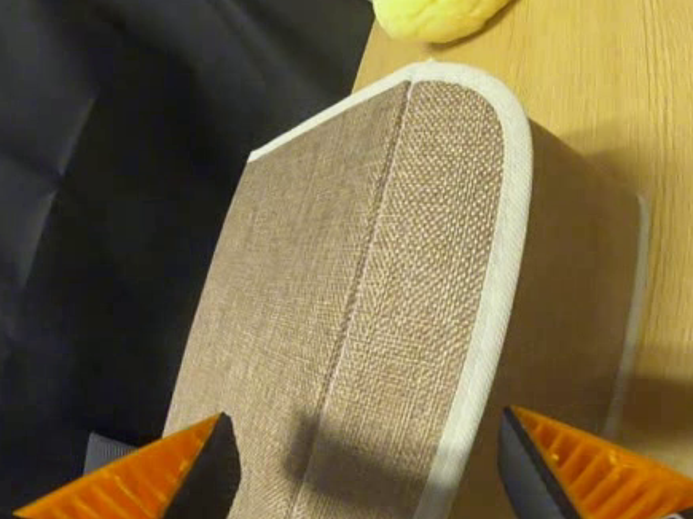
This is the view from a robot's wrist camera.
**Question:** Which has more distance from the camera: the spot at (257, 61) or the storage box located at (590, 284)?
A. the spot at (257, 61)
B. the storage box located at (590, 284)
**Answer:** A.

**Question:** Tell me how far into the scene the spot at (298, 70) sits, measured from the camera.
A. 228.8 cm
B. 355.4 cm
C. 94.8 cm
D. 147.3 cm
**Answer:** C.

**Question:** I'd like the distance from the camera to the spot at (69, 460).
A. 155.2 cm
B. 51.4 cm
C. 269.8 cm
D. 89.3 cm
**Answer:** D.

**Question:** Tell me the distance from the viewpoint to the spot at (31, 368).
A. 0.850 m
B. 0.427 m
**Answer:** A.

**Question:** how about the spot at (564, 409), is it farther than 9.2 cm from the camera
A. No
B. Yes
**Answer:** B.

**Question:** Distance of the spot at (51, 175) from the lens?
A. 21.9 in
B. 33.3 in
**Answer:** B.

